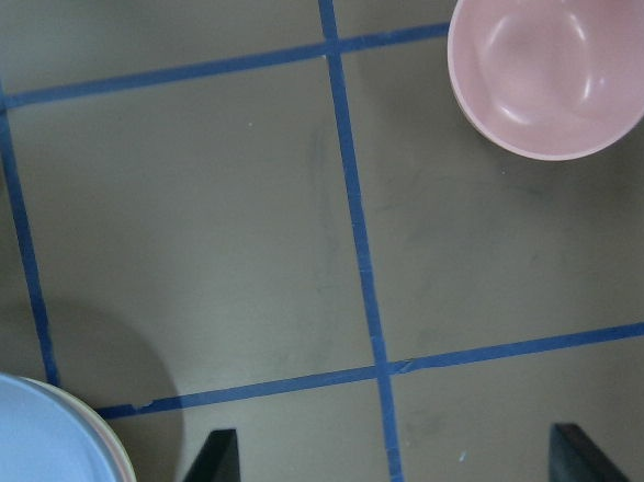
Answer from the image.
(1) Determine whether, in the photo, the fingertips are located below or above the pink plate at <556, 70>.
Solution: below
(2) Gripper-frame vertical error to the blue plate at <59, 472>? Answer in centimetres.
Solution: 12.5 down
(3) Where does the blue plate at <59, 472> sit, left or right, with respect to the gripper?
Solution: left
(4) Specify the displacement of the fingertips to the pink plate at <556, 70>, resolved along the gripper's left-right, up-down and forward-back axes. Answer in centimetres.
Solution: 13.1 to the right / 17.0 up / 21.5 forward
